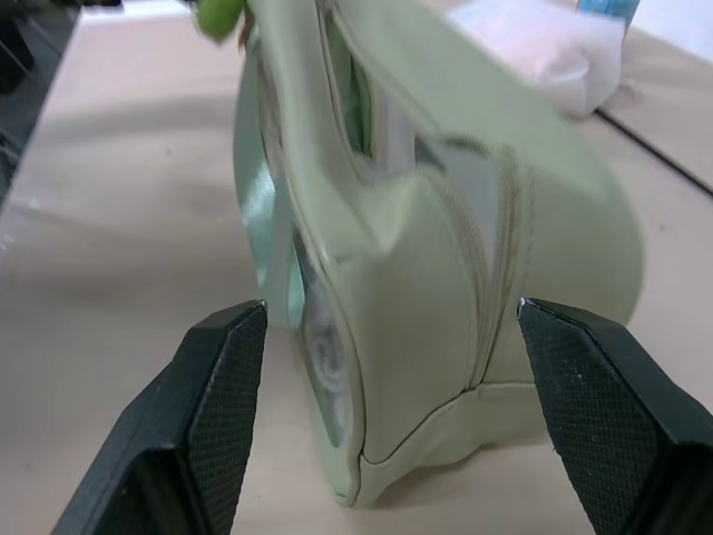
From the viewpoint, the spot at x=328, y=97 is farther than the spot at x=547, y=351 by approximately 2.1 in.
The nearer to the camera, of the spot at x=579, y=333 and the spot at x=313, y=66, is the spot at x=579, y=333.
The estimated depth of the spot at x=605, y=490 from the camera is 2.7 in.
The spot at x=709, y=509 is at a depth of 2.3 in.
Seen from the camera, the spot at x=632, y=376 lies at a depth of 2.6 in.
